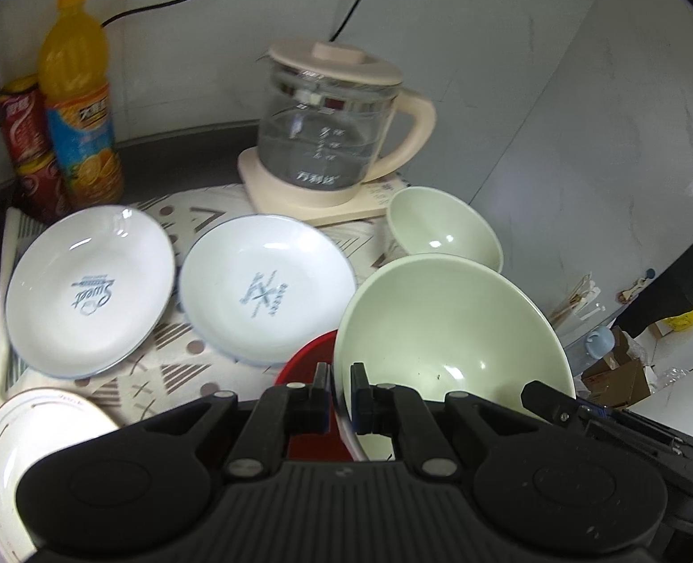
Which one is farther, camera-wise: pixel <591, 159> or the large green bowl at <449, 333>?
Pixel <591, 159>.
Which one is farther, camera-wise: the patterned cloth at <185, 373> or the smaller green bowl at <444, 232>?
The smaller green bowl.
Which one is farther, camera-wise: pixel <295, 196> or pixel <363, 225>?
Pixel <363, 225>.
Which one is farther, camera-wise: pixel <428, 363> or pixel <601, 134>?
Pixel <601, 134>.
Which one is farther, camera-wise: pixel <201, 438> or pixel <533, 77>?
Pixel <533, 77>.
